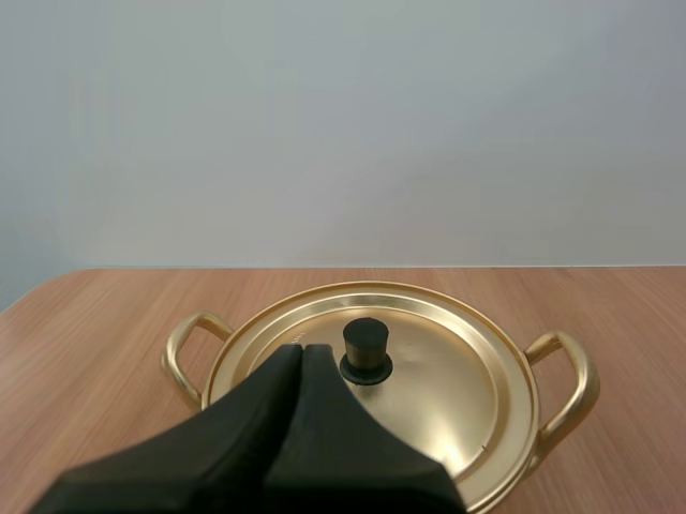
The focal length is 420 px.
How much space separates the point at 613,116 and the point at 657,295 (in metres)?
0.168

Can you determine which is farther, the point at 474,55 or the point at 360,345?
the point at 474,55

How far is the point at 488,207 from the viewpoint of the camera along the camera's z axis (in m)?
0.407

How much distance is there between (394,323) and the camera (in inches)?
9.91

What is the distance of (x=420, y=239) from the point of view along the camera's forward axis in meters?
0.426

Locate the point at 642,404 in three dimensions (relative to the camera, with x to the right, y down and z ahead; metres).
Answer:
(0.194, 0.099, 0.274)

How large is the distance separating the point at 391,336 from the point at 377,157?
0.199 m

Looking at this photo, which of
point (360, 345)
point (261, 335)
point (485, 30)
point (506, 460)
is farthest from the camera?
point (485, 30)

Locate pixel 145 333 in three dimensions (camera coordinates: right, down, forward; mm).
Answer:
(-174, 66, 352)

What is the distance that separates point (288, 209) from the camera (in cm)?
41.2

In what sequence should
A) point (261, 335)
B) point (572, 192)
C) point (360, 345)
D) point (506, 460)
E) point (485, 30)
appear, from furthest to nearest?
point (572, 192) > point (485, 30) > point (261, 335) > point (360, 345) > point (506, 460)

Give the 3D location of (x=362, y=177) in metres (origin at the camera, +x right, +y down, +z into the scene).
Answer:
(0.011, -0.074, 0.393)

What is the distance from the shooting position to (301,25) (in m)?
0.325

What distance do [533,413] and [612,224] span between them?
12.14 inches

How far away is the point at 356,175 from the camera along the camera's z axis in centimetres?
39.2

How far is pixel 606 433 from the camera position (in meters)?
0.255

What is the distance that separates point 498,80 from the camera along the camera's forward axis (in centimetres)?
34.6

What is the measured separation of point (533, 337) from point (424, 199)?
0.158 meters

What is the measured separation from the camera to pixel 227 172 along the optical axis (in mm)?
392

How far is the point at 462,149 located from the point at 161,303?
1.026 ft

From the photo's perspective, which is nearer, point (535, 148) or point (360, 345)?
point (360, 345)

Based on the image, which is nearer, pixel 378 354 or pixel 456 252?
pixel 378 354

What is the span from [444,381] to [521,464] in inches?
2.05
